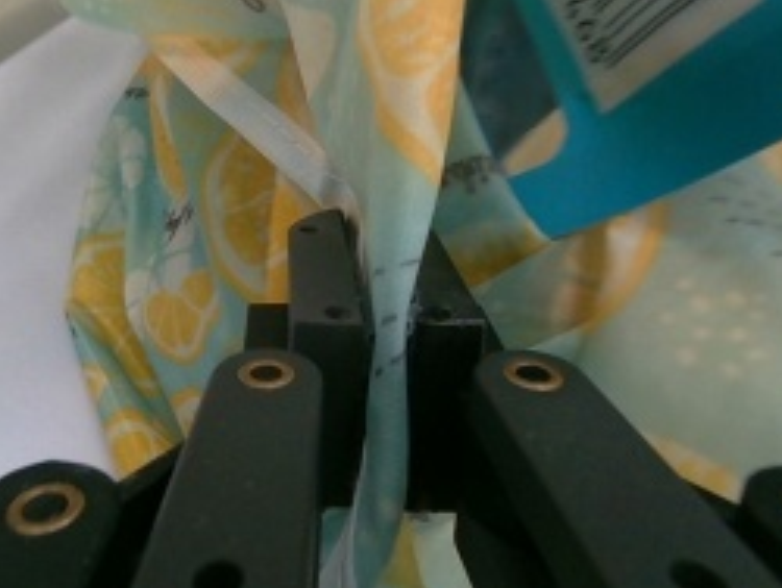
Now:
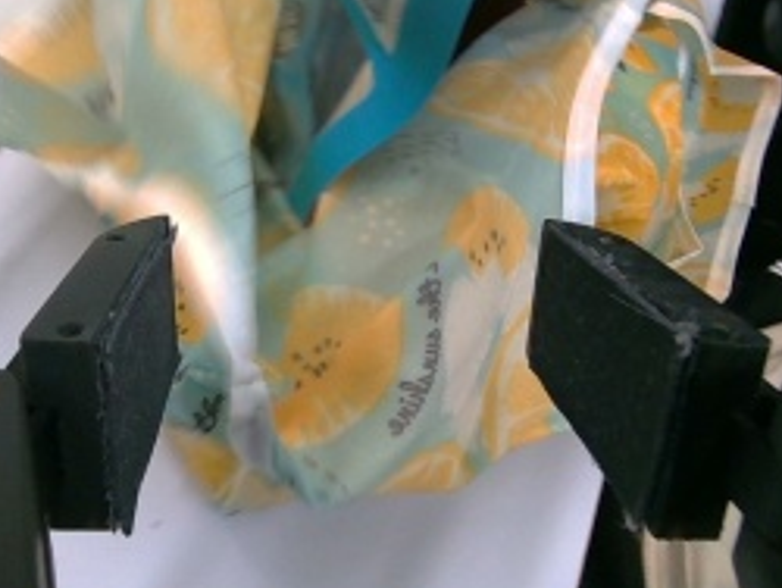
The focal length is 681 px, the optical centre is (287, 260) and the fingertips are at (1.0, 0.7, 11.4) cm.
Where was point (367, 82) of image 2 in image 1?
[555, 140]
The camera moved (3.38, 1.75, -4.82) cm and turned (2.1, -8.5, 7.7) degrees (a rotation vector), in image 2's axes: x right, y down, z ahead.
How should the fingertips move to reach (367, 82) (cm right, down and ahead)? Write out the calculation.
Match in image 1: (555, 140)
Lens distortion: small
Without the rotation = (555, 140) rotated by (-2.1, 8.5, -7.7) degrees = (658, 114)
Parallax in x = 658 - 367 = 291 px
Pixels from centre = 658 - 287 = 371 px
Depth = (focal length × move right - pixels from centre × move ahead) / parallax = (681 × 3.38 - 371 × (-4.82)) / 291 = (2301.78 - (-1788.22)) / 291 = 4090 / 291 = 14.1 cm
Right of the camera = (x - centre x) × depth / focal length = (367 - 287) × 14.1 / 681 = 1.7 cm
Down from the camera = (y - centre y) × depth / focal length = (82 - 260) × 14.1 / 681 = -3.7 cm
From the fingertips = (right, down, depth) - fingertips = (1.7, -3.7, 14.1) - (1.0, 0.7, 11.4) = (0.7, -4.4, 2.7) cm
Is that point where the fingertips would close? no
